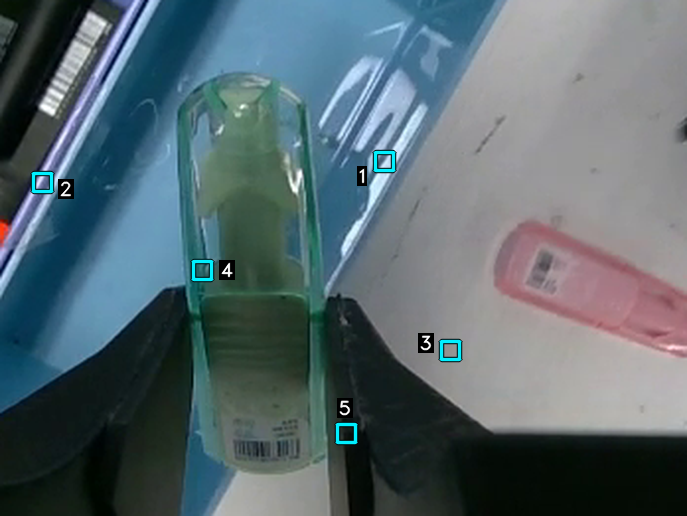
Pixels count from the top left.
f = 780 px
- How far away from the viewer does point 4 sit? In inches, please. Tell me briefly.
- Depth: 5.1 inches.
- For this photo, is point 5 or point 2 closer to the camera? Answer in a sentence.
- It looks like point 5 is nearer.
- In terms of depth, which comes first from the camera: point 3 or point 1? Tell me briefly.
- Point 1, I think.
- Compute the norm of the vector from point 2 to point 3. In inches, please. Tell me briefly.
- About 6.3 inches.
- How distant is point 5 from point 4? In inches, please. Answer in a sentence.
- It comes to 2.1 inches.
